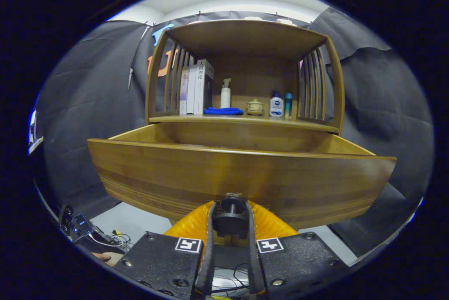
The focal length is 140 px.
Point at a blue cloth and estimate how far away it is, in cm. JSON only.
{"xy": [228, 111], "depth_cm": 50.7}
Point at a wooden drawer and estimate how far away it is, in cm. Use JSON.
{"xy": [170, 165], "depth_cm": 14.9}
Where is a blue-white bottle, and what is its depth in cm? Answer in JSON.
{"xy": [275, 102], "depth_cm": 57.2}
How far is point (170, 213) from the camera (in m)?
0.173
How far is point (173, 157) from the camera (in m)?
0.145
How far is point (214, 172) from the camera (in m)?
0.147
